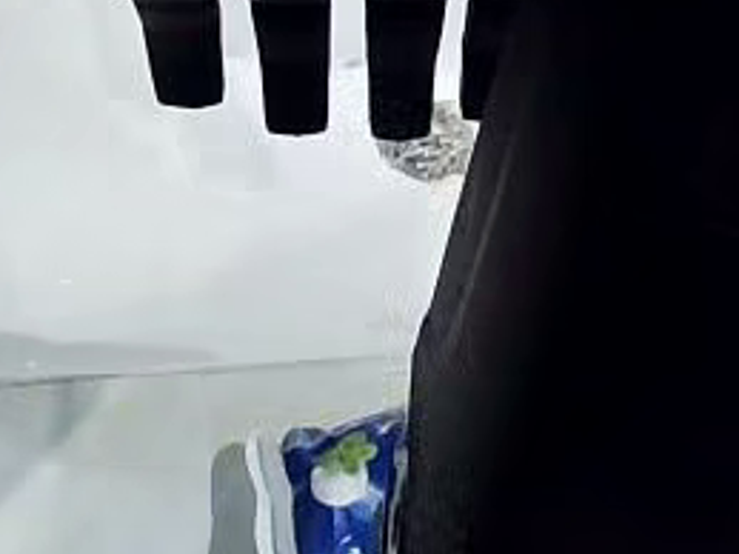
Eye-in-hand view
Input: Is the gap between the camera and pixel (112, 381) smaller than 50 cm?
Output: Yes.
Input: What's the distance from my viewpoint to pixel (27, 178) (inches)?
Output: 11.8 in.
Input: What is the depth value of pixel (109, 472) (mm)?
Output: 235 mm.
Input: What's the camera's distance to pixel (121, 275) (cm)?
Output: 27.8 cm.
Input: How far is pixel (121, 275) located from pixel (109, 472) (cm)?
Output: 6.8 cm.
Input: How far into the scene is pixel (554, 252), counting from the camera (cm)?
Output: 5.8 cm.
